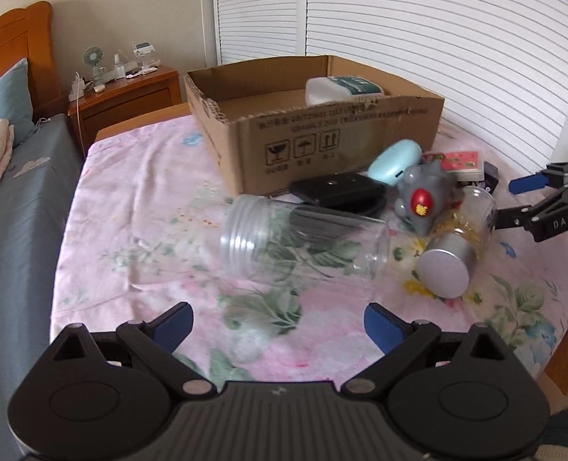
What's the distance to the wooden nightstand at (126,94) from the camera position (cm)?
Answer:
85.0 cm
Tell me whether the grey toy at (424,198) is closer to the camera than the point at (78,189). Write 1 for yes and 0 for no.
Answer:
1
